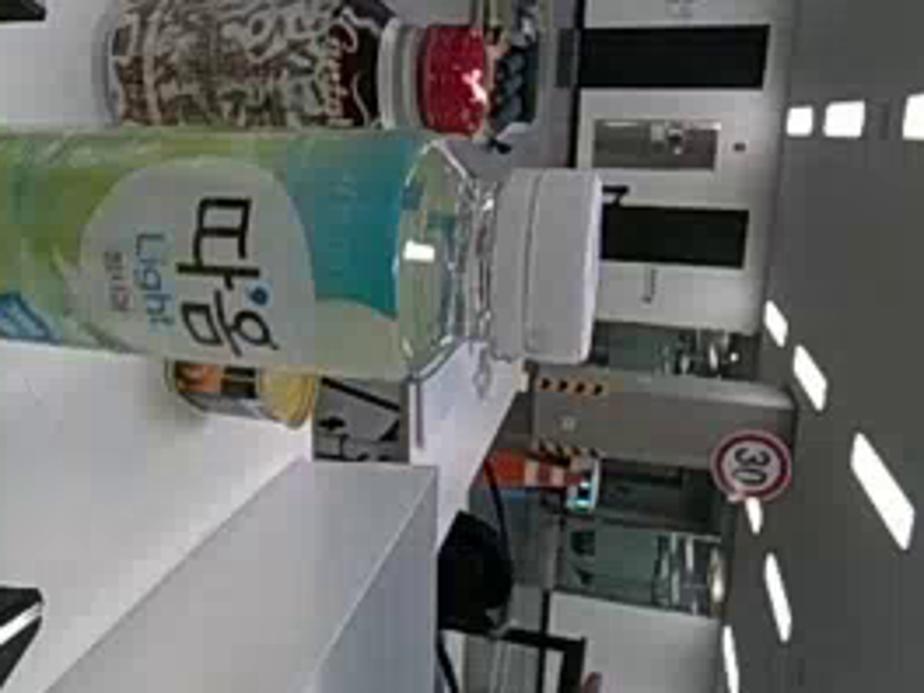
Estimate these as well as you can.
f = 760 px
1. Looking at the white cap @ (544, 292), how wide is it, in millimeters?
20 millimeters
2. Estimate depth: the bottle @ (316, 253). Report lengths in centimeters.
15 centimeters
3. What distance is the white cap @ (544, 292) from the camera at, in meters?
0.15 meters
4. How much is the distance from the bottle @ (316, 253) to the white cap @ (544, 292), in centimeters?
5 centimeters
